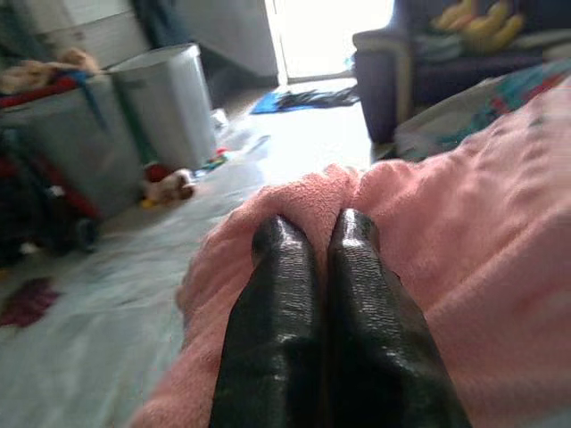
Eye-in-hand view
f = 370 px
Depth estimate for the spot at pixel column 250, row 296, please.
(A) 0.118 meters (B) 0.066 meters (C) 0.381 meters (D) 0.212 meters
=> B
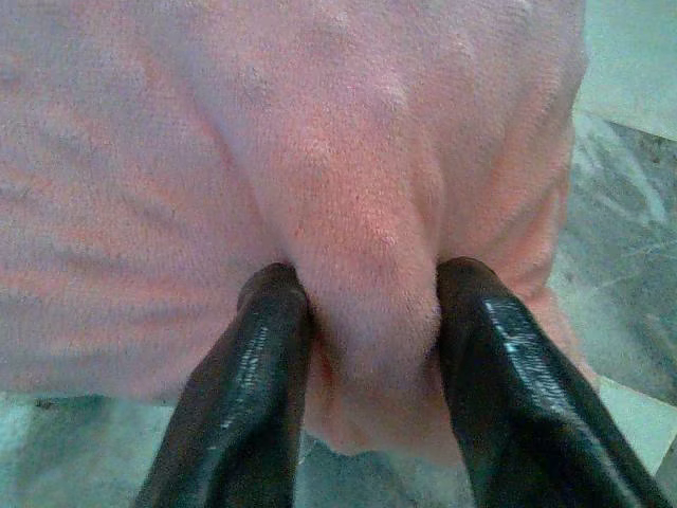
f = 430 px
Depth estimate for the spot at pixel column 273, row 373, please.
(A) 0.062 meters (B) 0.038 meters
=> A
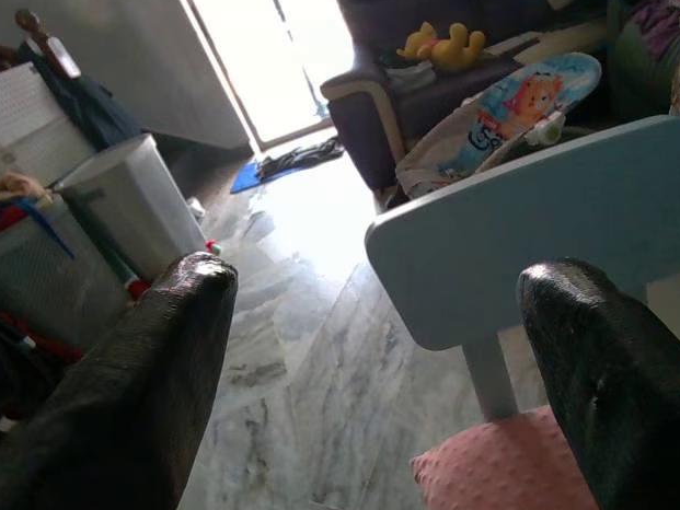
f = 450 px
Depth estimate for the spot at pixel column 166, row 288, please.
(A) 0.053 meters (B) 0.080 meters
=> B
